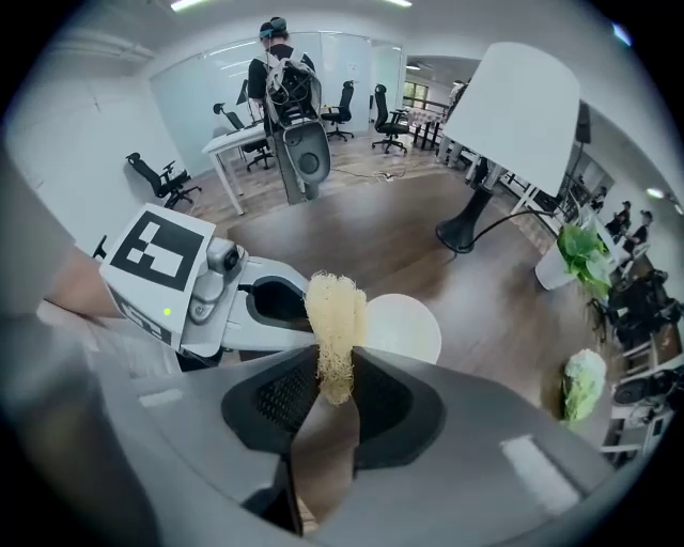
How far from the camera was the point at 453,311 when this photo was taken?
9.08 inches

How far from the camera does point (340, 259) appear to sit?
0.952 ft

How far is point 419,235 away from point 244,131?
1.819 meters

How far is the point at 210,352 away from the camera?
0.086m

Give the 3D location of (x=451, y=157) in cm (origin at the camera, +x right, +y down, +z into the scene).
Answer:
(182.0, -184.0, 204.1)

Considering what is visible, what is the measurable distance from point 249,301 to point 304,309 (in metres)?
0.058

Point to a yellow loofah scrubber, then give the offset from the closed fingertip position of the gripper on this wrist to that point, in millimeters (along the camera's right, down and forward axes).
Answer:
[337,322], offset (4, -15, 6)

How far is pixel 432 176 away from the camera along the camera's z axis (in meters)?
0.479

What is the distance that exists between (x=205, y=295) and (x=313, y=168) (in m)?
1.274

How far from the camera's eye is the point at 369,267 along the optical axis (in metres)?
0.279

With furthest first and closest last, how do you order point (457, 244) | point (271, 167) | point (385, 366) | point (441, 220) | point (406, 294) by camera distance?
point (271, 167)
point (441, 220)
point (457, 244)
point (406, 294)
point (385, 366)

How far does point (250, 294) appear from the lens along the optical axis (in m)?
0.127

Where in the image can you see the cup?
(406, 330)

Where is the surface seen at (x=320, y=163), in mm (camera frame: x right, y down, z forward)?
(-163, -800, 1099)

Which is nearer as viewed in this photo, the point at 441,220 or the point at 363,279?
the point at 363,279

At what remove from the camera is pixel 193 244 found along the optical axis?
0.304ft

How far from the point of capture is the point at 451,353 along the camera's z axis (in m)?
0.196

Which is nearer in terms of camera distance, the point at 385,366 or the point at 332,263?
the point at 385,366

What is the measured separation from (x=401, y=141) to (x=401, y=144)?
67.3 cm
